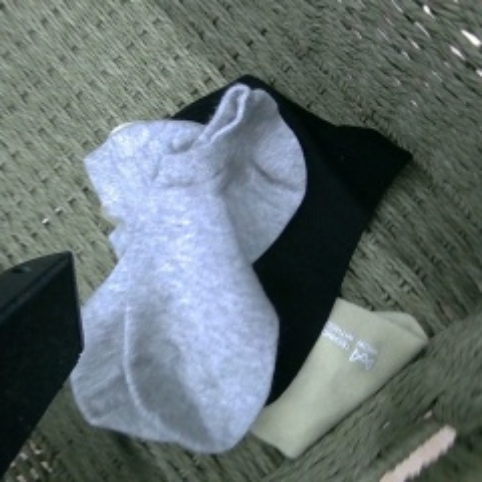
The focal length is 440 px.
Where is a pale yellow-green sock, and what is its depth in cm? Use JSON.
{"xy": [338, 376], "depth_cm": 20.0}
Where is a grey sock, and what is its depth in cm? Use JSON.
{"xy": [189, 272], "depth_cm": 19.4}
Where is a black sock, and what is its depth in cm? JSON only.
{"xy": [320, 231], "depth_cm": 21.3}
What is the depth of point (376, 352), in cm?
20.2
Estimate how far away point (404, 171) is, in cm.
22.8
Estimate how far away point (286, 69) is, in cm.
24.4
